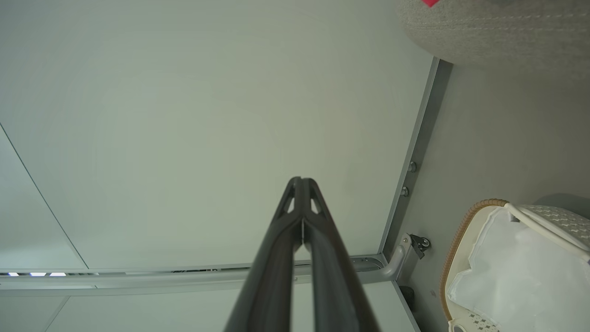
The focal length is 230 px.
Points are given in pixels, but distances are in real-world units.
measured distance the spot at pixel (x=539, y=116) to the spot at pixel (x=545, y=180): 4.7 inches
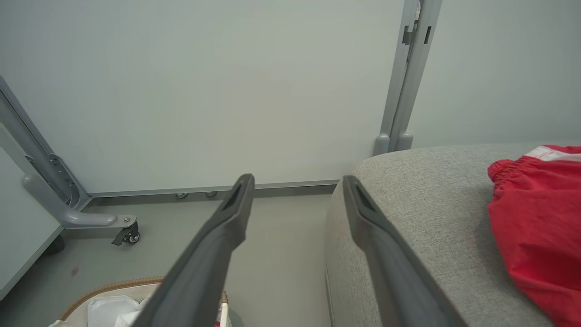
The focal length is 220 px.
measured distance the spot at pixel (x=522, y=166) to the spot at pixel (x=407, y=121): 17.2 inches
